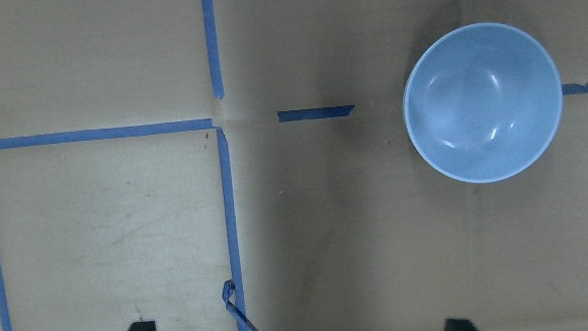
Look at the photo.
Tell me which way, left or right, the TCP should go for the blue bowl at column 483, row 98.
right

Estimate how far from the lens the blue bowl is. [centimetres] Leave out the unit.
44.3

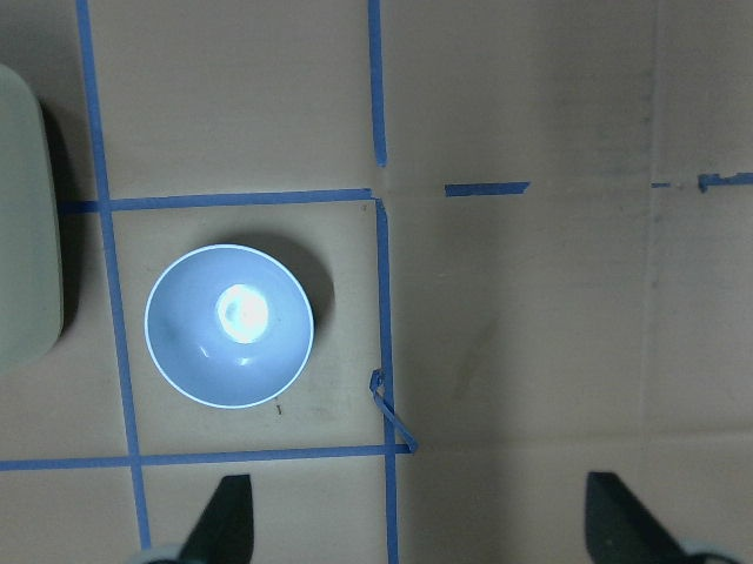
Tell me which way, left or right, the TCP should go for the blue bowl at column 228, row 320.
left

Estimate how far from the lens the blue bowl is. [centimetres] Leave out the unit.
49.0

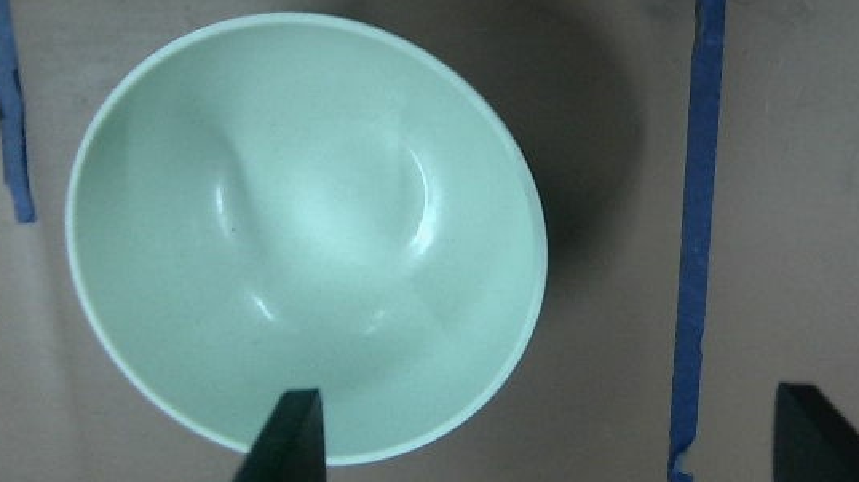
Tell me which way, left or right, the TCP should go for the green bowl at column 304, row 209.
left

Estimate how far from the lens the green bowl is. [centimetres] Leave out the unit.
25.8

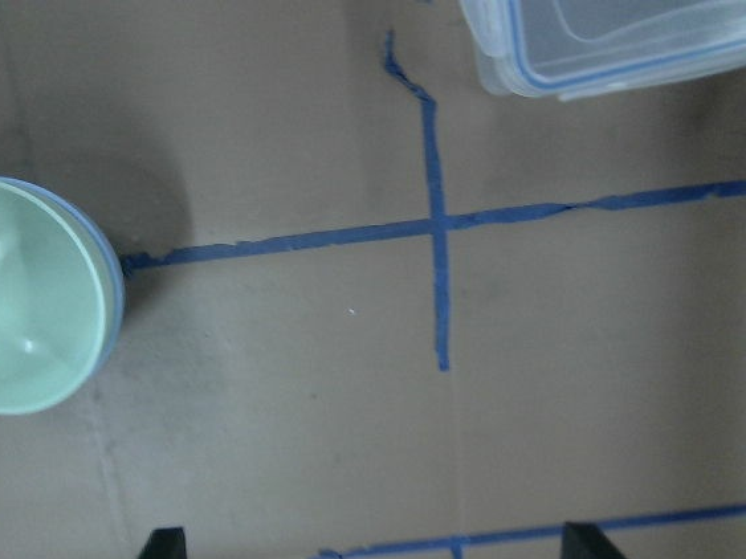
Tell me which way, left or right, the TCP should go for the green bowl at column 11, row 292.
left

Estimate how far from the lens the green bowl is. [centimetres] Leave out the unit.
40.1

